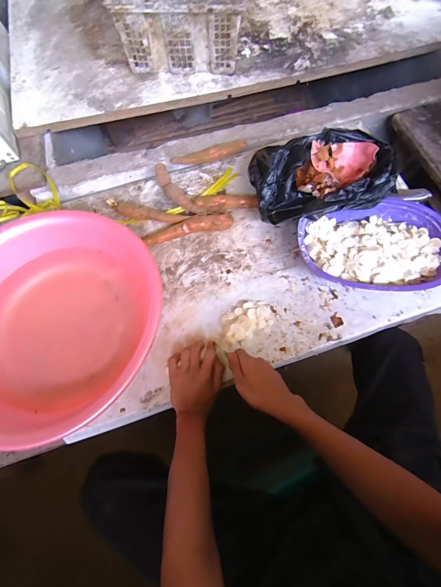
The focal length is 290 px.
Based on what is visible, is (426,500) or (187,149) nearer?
(426,500)

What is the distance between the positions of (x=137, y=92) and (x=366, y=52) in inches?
27.14

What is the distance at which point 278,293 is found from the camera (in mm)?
619

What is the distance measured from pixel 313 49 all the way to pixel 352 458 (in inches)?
42.99

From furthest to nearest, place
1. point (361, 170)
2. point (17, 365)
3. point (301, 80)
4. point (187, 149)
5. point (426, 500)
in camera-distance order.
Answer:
1. point (301, 80)
2. point (187, 149)
3. point (361, 170)
4. point (17, 365)
5. point (426, 500)

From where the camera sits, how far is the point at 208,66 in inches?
32.59

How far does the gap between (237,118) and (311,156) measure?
1.175 m

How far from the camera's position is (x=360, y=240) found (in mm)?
602

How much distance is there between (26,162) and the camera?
2.404ft

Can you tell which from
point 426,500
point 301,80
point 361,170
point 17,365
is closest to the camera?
point 426,500

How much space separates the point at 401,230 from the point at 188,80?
2.332 feet

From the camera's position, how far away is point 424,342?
47.85 inches

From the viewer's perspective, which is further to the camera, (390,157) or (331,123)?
(331,123)

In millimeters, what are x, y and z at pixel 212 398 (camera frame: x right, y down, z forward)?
(-14, 193, 528)

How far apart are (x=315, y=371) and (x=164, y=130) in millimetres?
1401

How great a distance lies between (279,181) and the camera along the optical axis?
60.8 cm

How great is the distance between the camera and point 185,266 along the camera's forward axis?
2.146 feet

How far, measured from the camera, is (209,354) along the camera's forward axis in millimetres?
528

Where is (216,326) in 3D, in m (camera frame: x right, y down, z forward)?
(-0.009, 0.067, 0.595)

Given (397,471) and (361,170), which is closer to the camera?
(397,471)

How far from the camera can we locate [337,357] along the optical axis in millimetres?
1090

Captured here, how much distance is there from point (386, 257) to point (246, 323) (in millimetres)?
309

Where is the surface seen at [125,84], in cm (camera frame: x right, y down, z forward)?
(-27.2, -60.3, 83.2)
